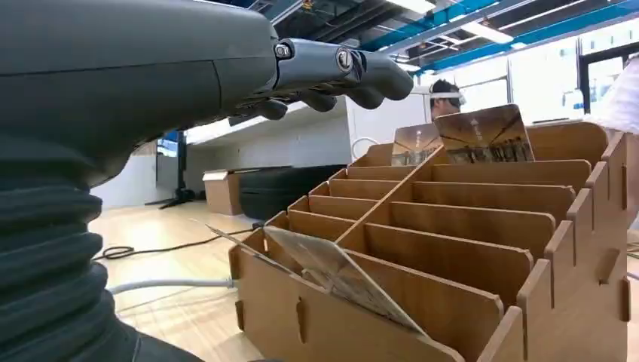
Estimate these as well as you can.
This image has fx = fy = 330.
<question>In terms of depth, which comes first from the camera: the point at (296, 283) or the point at (398, 340)?
a) the point at (296, 283)
b) the point at (398, 340)</question>
<answer>b) the point at (398, 340)</answer>
<question>The point at (262, 263) or the point at (379, 271), which one's closer?
a) the point at (262, 263)
b) the point at (379, 271)</question>
<answer>b) the point at (379, 271)</answer>
<question>Give the depth of the point at (252, 282) relative to the camera.
a) 49 centimetres
b) 23 centimetres</question>
<answer>b) 23 centimetres</answer>
<question>Is the point at (298, 323) nearer the camera than the point at (566, 339) is?
a) No
b) Yes</question>
<answer>a) No</answer>
<question>Please estimate how far the point at (296, 283) lies from the point at (379, 271).
a) 5 centimetres
b) 1 centimetre
c) 2 centimetres</question>
<answer>a) 5 centimetres</answer>
<question>Please give distance of the point at (252, 282) from the point at (398, 340).
a) 8 centimetres
b) 13 centimetres
c) 4 centimetres
d) 3 centimetres</question>
<answer>b) 13 centimetres</answer>
